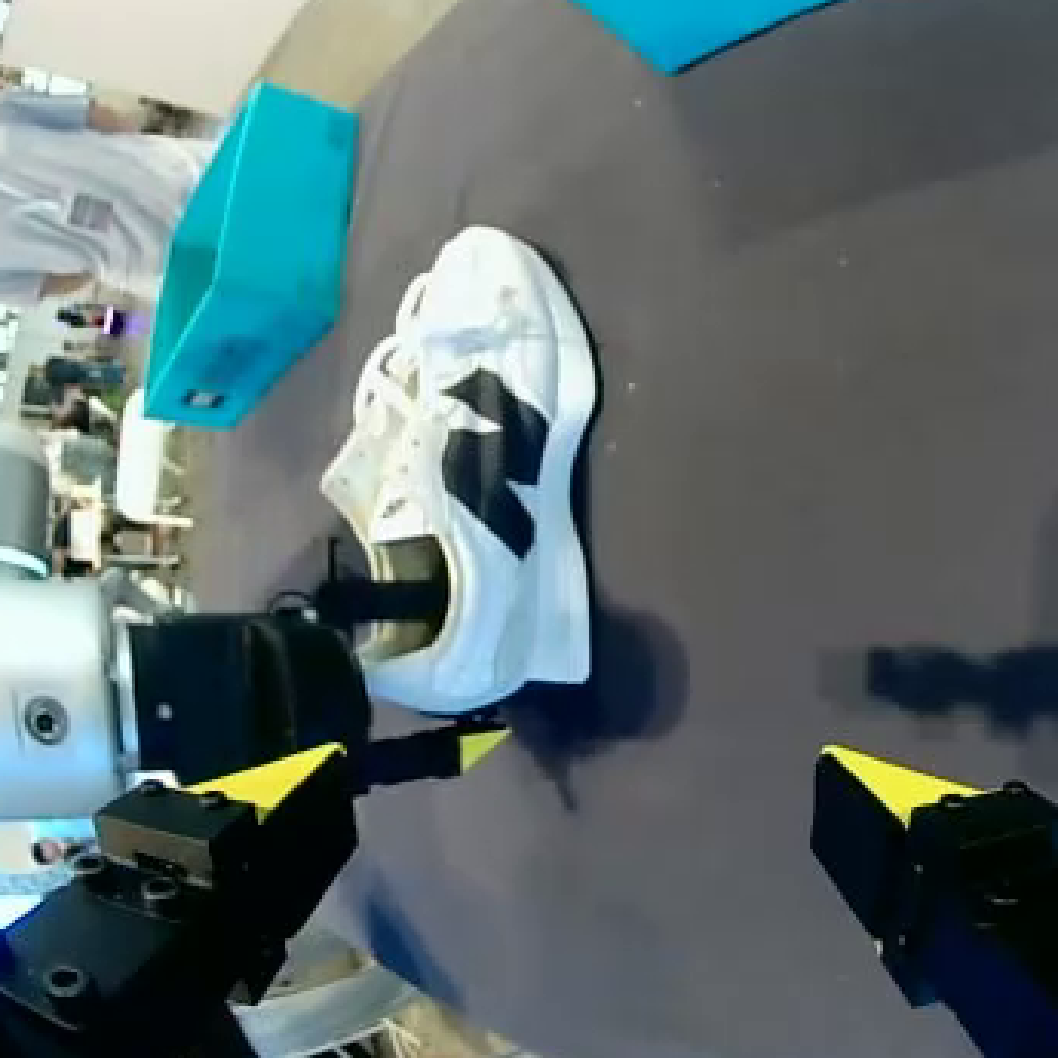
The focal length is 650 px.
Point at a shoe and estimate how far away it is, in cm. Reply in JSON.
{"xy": [476, 397], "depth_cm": 33.2}
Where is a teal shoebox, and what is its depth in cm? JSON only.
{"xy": [253, 274], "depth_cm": 52.0}
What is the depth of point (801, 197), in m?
0.28
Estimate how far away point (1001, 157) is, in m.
0.21
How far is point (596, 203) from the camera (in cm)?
36.6
